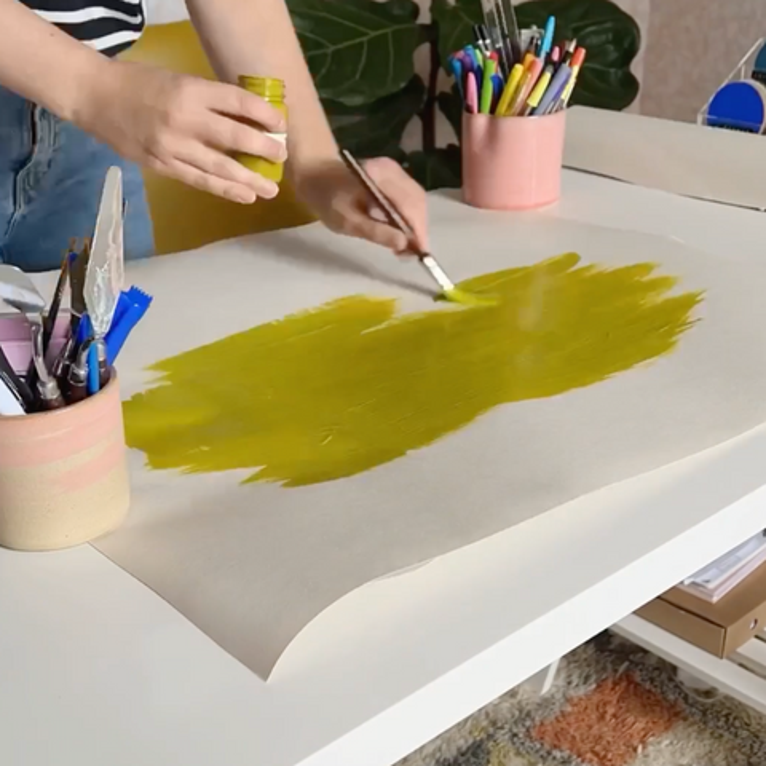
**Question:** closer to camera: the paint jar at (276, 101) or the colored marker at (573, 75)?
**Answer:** The paint jar.

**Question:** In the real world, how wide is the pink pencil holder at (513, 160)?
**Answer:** 0.10 m.

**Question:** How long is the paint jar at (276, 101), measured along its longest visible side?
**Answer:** 0.08 m.

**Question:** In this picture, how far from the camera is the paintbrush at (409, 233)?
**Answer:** 1.35 m.

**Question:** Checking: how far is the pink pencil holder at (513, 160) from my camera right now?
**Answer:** 1.54 m.

